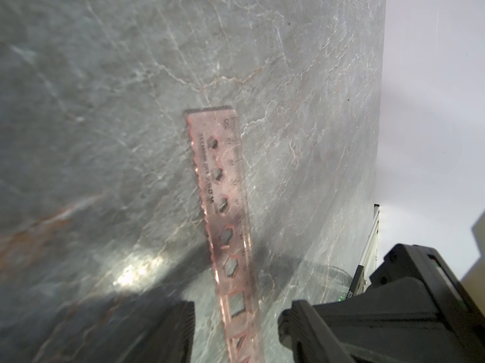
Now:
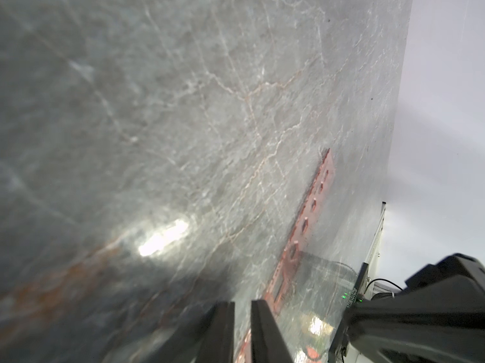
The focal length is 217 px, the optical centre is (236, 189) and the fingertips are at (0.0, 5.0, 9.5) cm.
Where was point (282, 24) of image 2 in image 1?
[236, 24]
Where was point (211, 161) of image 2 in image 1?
[166, 146]
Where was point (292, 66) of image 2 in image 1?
[250, 63]
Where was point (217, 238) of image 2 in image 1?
[178, 221]
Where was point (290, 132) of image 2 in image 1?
[254, 125]
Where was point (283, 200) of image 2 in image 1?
[252, 191]
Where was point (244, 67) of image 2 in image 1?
[197, 61]
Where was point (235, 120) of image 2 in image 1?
[191, 109]
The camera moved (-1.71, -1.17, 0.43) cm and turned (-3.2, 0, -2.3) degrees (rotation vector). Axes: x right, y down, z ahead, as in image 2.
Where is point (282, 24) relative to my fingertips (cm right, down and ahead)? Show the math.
In image 1: (236, 24)
Lens distortion: small
With the camera's turn undone = (236, 24) rotated by (3.2, 0, 2.3) degrees = (243, 4)
Disparity in x = 243 − 282 = -39 px
Pixels from centre = 243 − 236 = 7 px
Depth = (focal length × move right − pixels from centre × move ahead) / disparity = (217 × (-1.71) − 7 × 0.43) / (-39) = (-371.07 − 3.01) / (-39) = -374.08 / (-39) = 9.6 cm
Right of the camera ≈ 2.0 cm
Down from the camera ≈ -6.9 cm
Offset = (right, down, depth) − fingertips = (2.0, -6.9, 9.6) − (0.0, 5.0, 9.5) = (2.0, -11.9, 0.1) cm
Between the fingers? no
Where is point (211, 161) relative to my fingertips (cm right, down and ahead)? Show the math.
In image 1: (166, 146)
Lens distortion: small
With the camera's turn undone = (166, 146) rotated by (3.2, 0, 2.3) degrees = (167, 130)
Disparity in x = 167 − 211 = -44 px
Pixels from centre = 167 − 236 = -69 px
Depth = (focal length × move right − pixels from centre × move ahead) / disparity = (217 × (-1.71) − (-69) × 0.43) / (-44) = (-371.07 − (-29.67)) / (-44) = -341.4 / (-44) = 7.8 cm
Right of the camera = (x − centre x) × depth / focal length = (211 − 236) × 7.8 / 217 = -0.9 cm
Down from the camera = (y − centre y) × depth / focal length = (161 − 189) × 7.8 / 217 = -1.0 cm
Offset = (right, down, depth) − fingertips = (-0.9, -1.0, 7.8) − (0.0, 5.0, 9.5) = (-0.9, -6.0, -1.7) cm
Between the fingers? no
